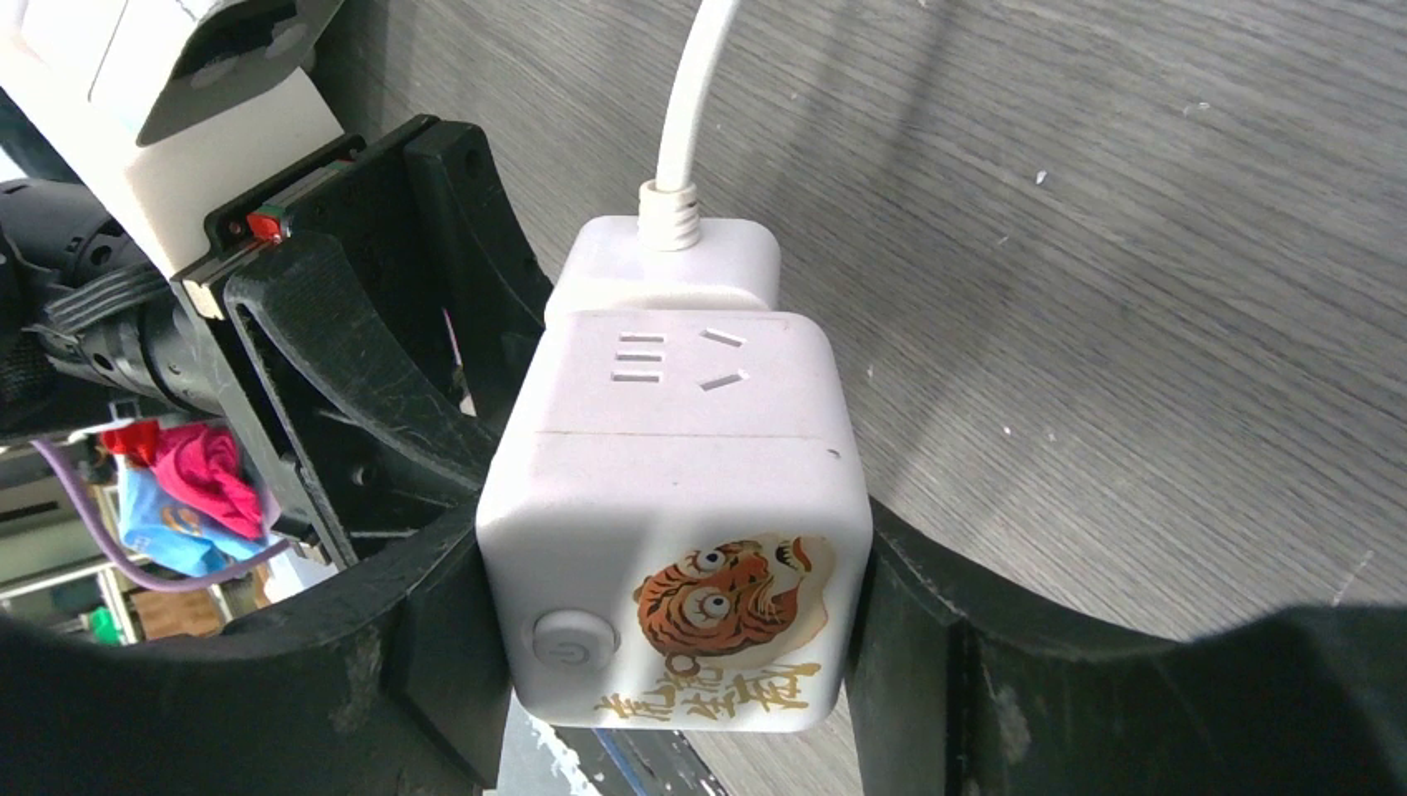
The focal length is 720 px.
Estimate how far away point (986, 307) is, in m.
0.193
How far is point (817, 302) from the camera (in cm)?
23.2
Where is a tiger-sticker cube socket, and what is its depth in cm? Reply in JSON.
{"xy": [676, 531], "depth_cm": 9.8}
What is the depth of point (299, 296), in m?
0.139
